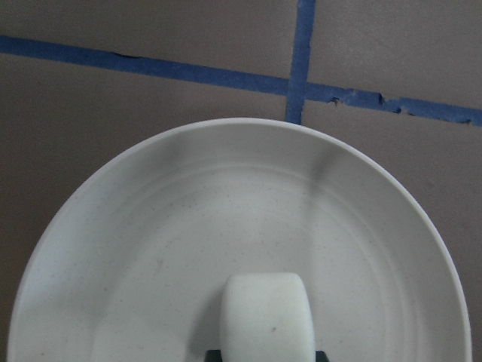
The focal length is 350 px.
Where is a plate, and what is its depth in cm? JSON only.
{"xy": [212, 200], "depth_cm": 17.9}
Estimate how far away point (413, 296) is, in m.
0.17
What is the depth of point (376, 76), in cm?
19.8
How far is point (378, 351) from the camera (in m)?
0.17
